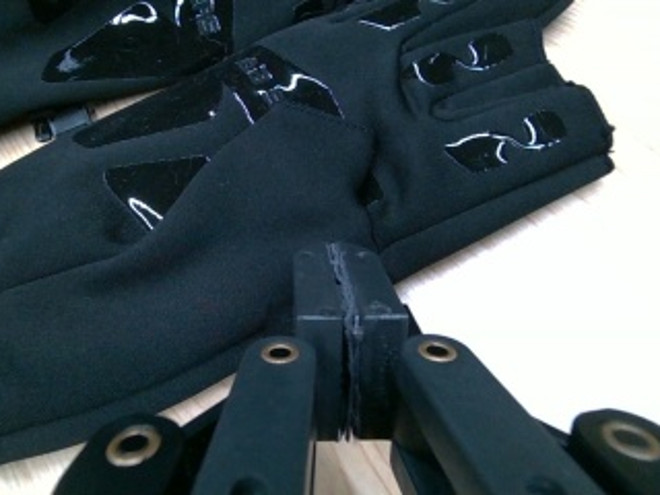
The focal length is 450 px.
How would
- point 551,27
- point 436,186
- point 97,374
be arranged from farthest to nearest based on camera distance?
point 551,27, point 436,186, point 97,374

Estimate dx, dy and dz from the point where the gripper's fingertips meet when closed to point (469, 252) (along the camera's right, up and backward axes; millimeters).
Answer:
(36, 5, -5)

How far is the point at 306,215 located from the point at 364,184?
2.0 centimetres

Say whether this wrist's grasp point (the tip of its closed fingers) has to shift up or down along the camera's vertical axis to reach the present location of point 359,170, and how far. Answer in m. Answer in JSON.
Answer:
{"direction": "up", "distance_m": 0.028}

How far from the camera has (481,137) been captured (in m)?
0.12

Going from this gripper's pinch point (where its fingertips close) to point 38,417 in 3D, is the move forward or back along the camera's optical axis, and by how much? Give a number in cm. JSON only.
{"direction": "back", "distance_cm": 1.9}

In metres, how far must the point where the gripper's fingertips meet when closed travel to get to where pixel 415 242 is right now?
0.02

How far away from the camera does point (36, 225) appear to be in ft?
0.36

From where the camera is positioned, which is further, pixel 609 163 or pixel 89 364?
pixel 609 163

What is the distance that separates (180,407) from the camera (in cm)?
10.2

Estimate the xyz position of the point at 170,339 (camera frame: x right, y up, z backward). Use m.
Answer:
(-0.037, -0.021, -0.100)

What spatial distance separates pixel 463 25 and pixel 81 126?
0.14m

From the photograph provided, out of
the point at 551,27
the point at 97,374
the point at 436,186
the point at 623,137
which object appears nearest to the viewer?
the point at 97,374

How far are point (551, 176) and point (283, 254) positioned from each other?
2.84 inches

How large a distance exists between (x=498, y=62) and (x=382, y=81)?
1.52 inches

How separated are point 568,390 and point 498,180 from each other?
53mm

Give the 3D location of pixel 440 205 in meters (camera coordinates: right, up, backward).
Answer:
(0.027, 0.011, -0.115)

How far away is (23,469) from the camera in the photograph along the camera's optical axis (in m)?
0.10

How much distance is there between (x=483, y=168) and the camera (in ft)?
0.39

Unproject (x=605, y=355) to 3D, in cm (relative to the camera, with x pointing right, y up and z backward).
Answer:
(6.5, -2.6, -11.1)

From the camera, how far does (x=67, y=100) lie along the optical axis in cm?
15.1

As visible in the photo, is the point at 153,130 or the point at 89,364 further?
the point at 153,130

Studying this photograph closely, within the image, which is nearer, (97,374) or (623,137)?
(97,374)

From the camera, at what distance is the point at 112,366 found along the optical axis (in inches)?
3.83

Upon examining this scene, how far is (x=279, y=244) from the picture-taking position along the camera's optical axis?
0.11 m

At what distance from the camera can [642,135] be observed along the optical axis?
5.43 inches

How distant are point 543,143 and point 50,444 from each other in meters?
0.14
